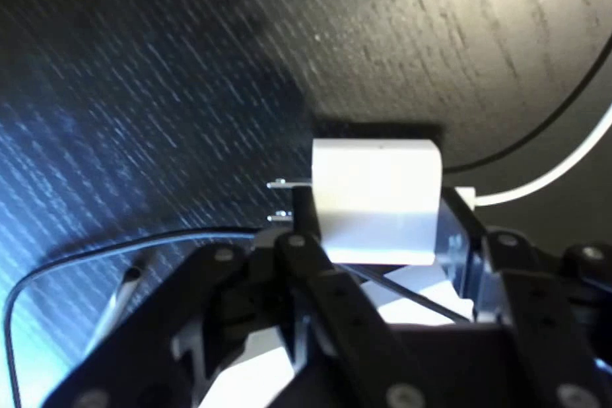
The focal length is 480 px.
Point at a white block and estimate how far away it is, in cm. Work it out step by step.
Pixel: (377, 170)
Opposite edges: (313, 200), (439, 202)
Size in the image = sqrt((439 - 313)^2 + (202 - 200)^2) = 126 px
Actual size: about 4.1 cm
Depth = focal length * actual size / size in the image = 480 * 4.1 / 126 = 15.6 cm
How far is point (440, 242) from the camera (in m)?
0.16
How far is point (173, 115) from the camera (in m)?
0.18
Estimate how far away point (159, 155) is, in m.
0.19
